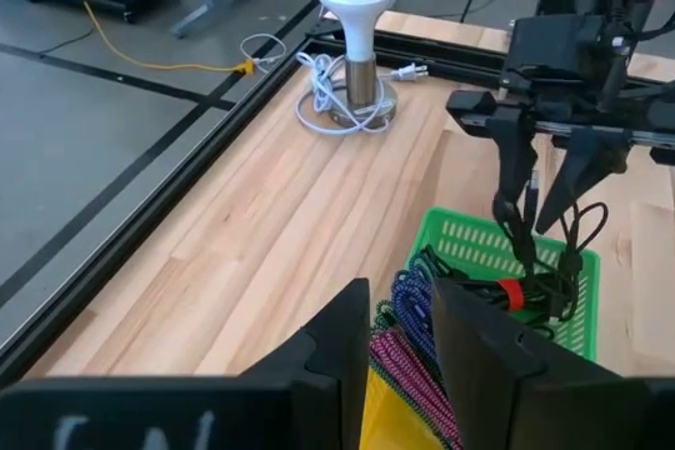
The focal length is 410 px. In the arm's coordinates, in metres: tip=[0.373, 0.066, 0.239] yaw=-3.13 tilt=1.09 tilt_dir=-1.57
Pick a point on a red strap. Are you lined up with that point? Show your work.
Red strap: at (509, 285)
Going straight down, the gripper lands: below the image
Error right in the image ≈ 0.109 m
Error up in the image ≈ 0.134 m
Image right, in the arm's axes = (cos(yaw), sin(yaw)) = (cos(-3.13), sin(-3.13)) = (-1.000, -0.012)
Image up, in the arm's axes = (-sin(yaw), cos(yaw)) = (0.012, -1.000)
Move = error right × image right + error up × image up = 0.109 × (-1.000, -0.012) + 0.134 × (0.012, -1.000) = (-0.107, -0.135) m
Goal = tip + move = (0.373, 0.066) + (-0.107, -0.135) = (0.266, -0.069) m
Length of the move = √((-0.107)² + (-0.135)²) = 0.172 m
Lined up (within 0.02 m)? 0.172 ≥ 0.02, so no
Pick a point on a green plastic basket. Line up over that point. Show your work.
Green plastic basket: at (468, 239)
Going straight down, the gripper lands: below the image
Error right in the image ≈ 0.085 m
Error up in the image ≈ 0.191 m
Image right, in the arm's axes = (cos(yaw), sin(yaw)) = (cos(-3.13), sin(-3.13)) = (-1.000, -0.012)
Image up, in the arm's axes = (-sin(yaw), cos(yaw)) = (0.012, -1.000)
Move = error right × image right + error up × image up = 0.085 × (-1.000, -0.012) + 0.191 × (0.012, -1.000) = (-0.083, -0.192) m
Goal = tip + move = (0.373, 0.066) + (-0.083, -0.192) = (0.290, -0.126) m
Length of the move = √((-0.083)² + (-0.192)²) = 0.209 m
Lined up to begin with (within 0.02 m)? 0.209 ≥ 0.02, so no
